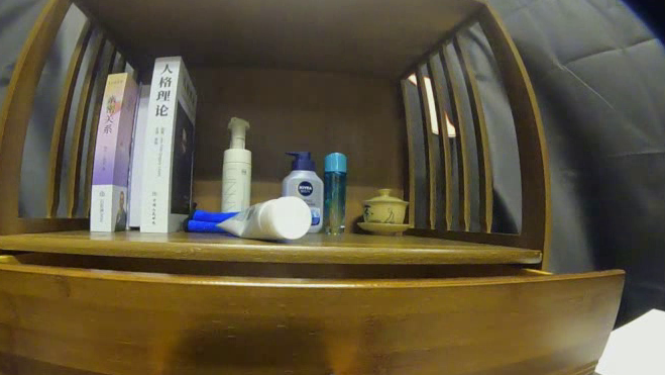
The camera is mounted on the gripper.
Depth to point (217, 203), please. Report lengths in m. 0.536 meters
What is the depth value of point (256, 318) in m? 0.126 meters
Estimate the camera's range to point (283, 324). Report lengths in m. 0.128 meters
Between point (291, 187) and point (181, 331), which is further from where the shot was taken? Point (291, 187)
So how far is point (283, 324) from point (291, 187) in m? 0.353 meters
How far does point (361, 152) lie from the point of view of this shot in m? 0.627 meters
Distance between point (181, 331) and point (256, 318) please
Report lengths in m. 0.035 meters
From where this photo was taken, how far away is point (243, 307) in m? 0.126 meters
